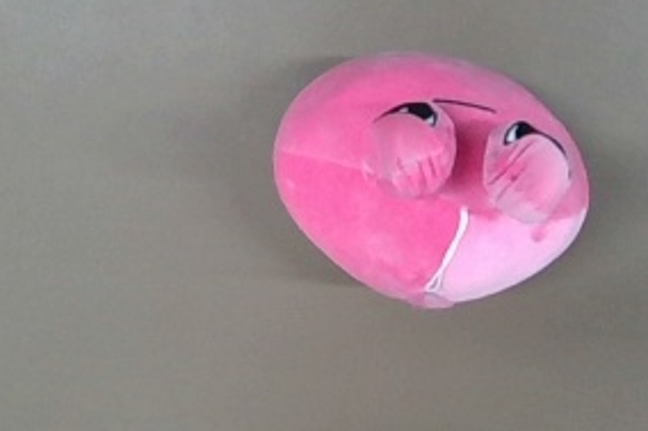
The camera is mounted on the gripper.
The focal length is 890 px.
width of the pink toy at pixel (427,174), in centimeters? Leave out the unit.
17.1
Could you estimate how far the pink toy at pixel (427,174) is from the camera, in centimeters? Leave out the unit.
42.6
